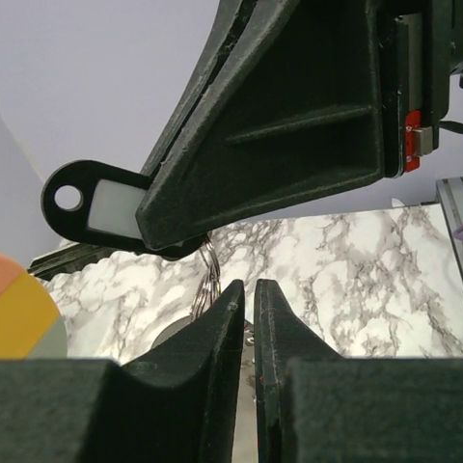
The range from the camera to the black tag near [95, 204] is 0.113 meters.
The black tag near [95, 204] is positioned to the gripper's left.
